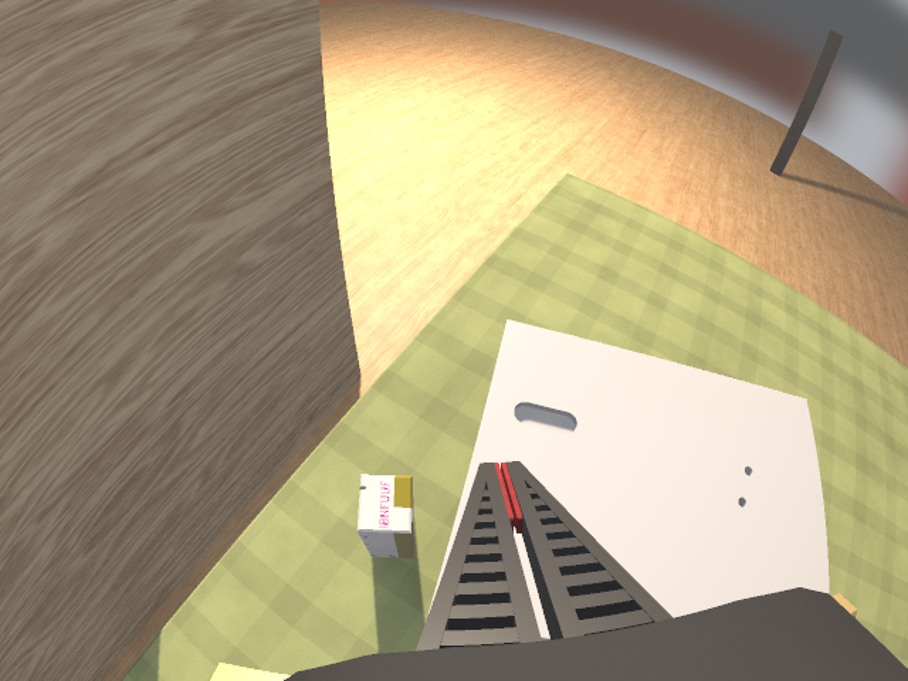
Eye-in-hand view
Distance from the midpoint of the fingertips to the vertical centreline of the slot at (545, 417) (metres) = 0.05
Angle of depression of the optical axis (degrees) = 52
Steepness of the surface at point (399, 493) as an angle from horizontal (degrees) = 0
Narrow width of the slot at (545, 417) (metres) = 0.01
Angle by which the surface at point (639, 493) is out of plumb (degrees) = 90
